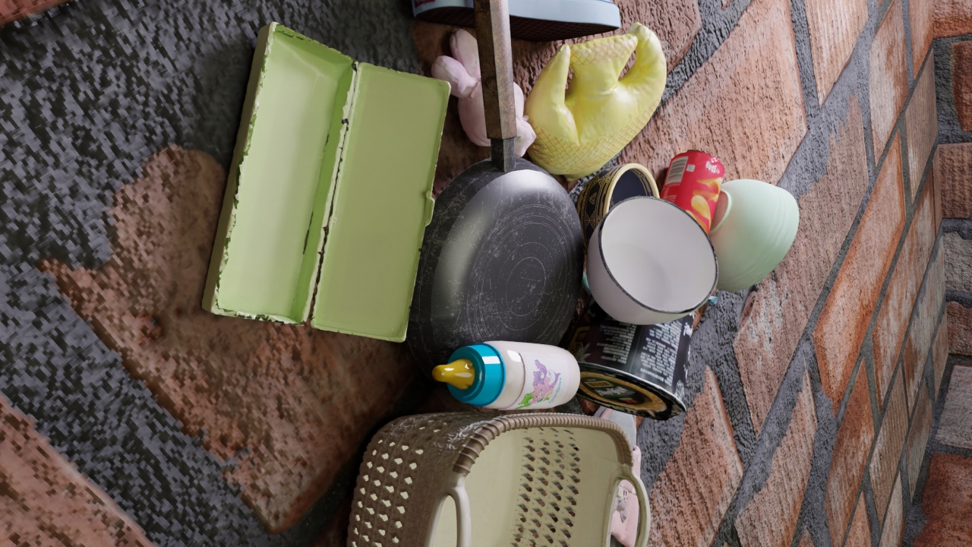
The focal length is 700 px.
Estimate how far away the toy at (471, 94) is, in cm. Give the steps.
Opposite edges: (437, 56), (524, 154)
Physical span ≈ 10.9 cm
Span in pixels = √((524 - 437)² + (154 - 56)²) = 131 px
Distance = focal length × physical span / span in pixels = 700 × 10.9 / 131 = 58.2 cm
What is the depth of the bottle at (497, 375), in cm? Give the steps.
Opposite edges: (432, 375), (580, 375)
Physical span ≈ 11.0 cm
Span in pixels = 580 - 432 = 148 px
Distance = focal length × physical span / span in pixels = 700 × 11.0 / 148 = 52.0 cm
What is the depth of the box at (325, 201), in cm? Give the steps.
Opposite edges: (344, 54), (285, 324)
Physical span ≈ 18.4 cm
Span in pixels = √((344 - 285)² + (324 - 54)²) = 276 px
Distance = focal length × physical span / span in pixels = 700 × 18.4 / 276 = 46.7 cm
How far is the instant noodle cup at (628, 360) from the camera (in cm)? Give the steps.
Opposite edges: (563, 340), (691, 340)
Physical span ≈ 12.9 cm
Span in pixels = 691 - 563 = 128 px
Distance = focal length × physical span / span in pixels = 700 × 12.9 / 128 = 70.5 cm
